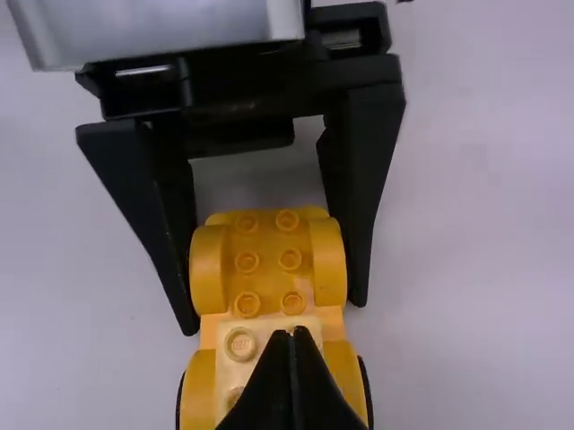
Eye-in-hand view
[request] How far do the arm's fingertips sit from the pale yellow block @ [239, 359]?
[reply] Looks like 1.9 cm.
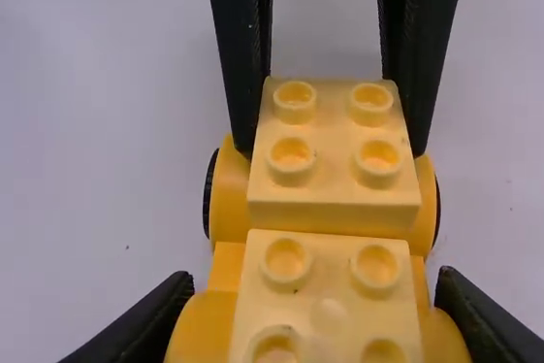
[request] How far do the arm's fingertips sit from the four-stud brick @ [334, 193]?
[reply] Looks like 3.5 cm.
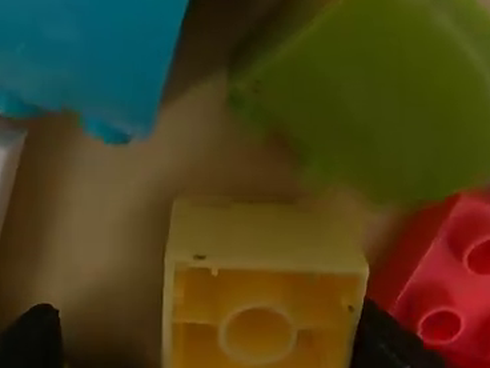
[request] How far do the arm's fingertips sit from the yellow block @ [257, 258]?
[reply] Looks like 2.2 cm.
